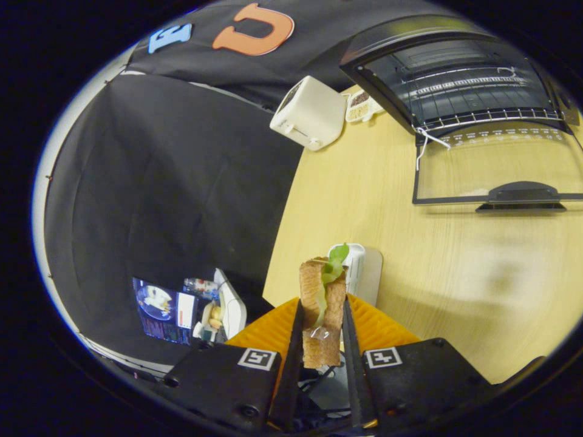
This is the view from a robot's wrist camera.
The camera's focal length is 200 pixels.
Can you see whether the spot at pixel column 373, row 145 or the orange ribbed plate at column 383, row 325 is farther from the camera?

Ranking the spot at pixel column 373, row 145 and the orange ribbed plate at column 383, row 325 by depth, the farther comes out as the spot at pixel column 373, row 145.

Does the white pop-up toaster at column 309, row 113 fall at a range of less than 0.7 m from the camera?

yes

How far does the sandwich at column 322, row 303 lie from the point of view of this shot? I need it in meters.

In camera coordinates, the sandwich at column 322, row 303 has a depth of 0.118 m.

Between the spot at pixel column 228, row 109 and the spot at pixel column 478, row 267, which is at greater depth?

Depth comparison of the spot at pixel column 228, row 109 and the spot at pixel column 478, row 267: the farther is the spot at pixel column 228, row 109.

Can you tell me which is farther away, the spot at pixel column 178, row 147 or the light wooden table at column 476, row 274?

Looking at the spot at pixel column 178, row 147 and the light wooden table at column 476, row 274, the one further back is the spot at pixel column 178, row 147.

Depth estimate for the spot at pixel column 368, row 85, please. I need it in meters.

Looking through the camera, the spot at pixel column 368, row 85 is about 0.180 m away.

